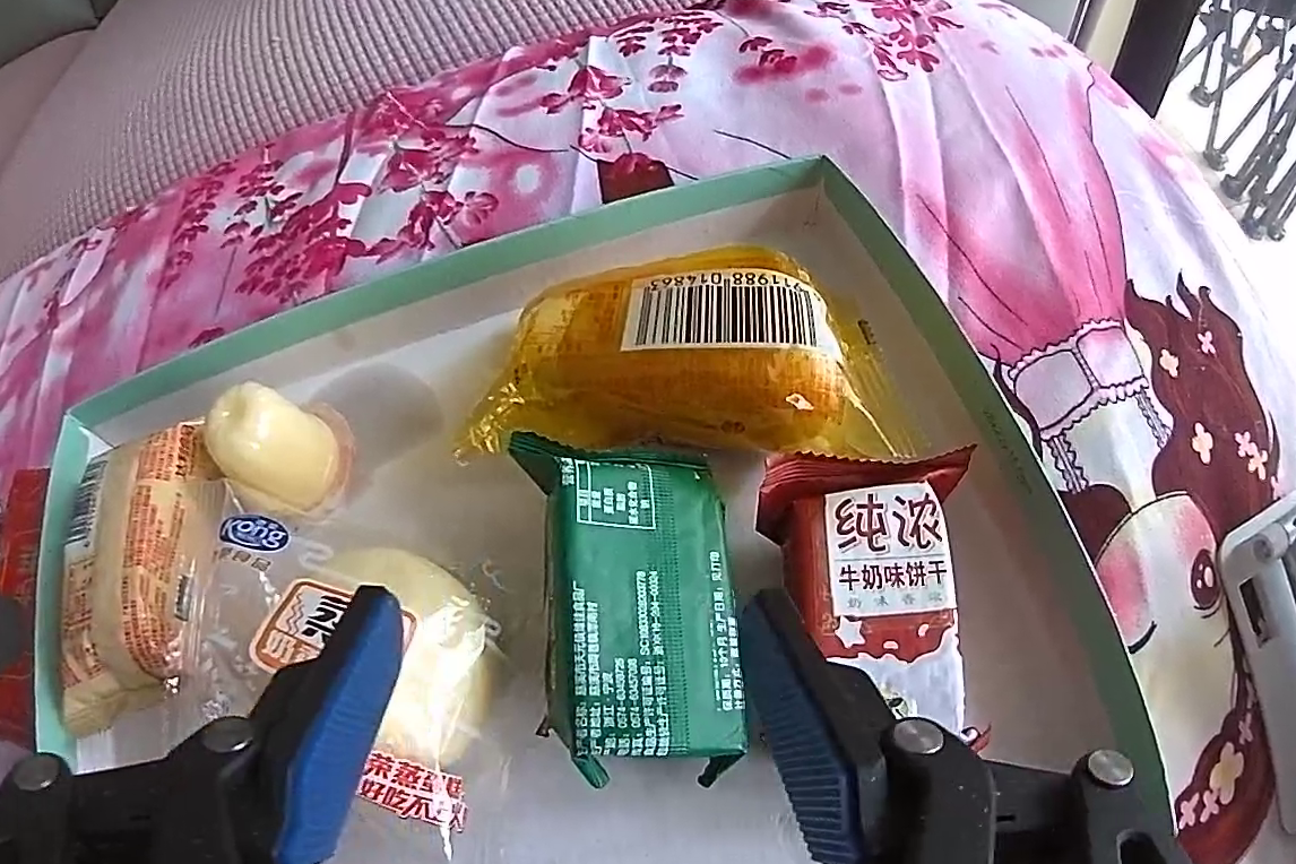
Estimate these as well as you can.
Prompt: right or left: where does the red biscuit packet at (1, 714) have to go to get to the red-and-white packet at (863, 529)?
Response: right

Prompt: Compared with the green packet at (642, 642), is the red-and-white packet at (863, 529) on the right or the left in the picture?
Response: right

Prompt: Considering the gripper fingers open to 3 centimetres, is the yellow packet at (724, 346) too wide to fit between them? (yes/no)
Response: yes

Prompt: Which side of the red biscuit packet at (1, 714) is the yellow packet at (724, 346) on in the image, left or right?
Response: right

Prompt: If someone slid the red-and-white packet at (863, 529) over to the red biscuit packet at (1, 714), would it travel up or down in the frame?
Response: down

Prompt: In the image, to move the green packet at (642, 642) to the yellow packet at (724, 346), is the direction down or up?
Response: up

